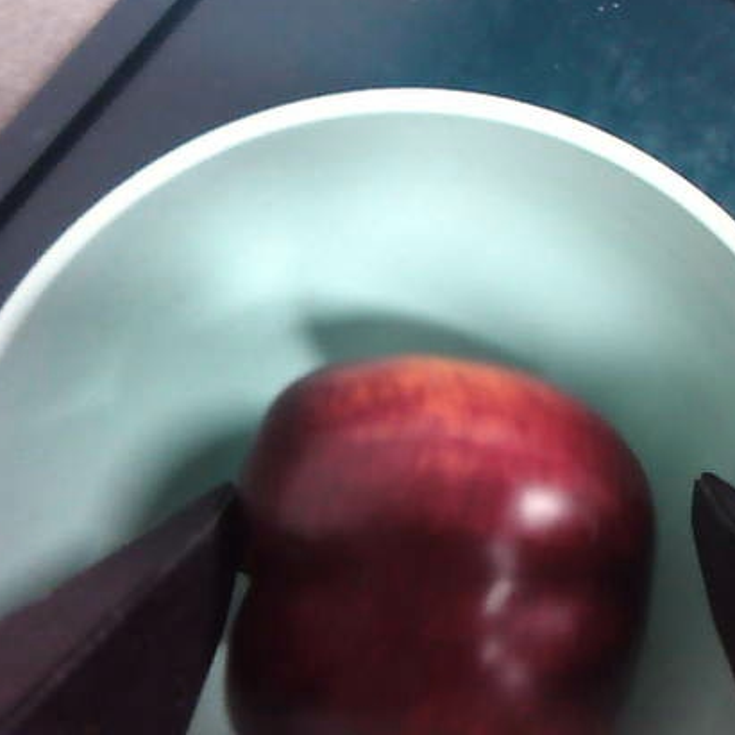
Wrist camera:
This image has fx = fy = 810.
### So to get the black tray @ [601, 2] to the plum, are we moving it closer to the camera or farther from the camera?
closer

### Right or left — which way should the gripper go to line up with the black tray @ [601, 2]?
right

### On the image's horizontal axis, does the plum fall left or right of the black tray @ [601, 2]?
left

### The black tray @ [601, 2] is the goal: which vertical direction on screen gets the pale green bowl @ [422, 199] there?
up

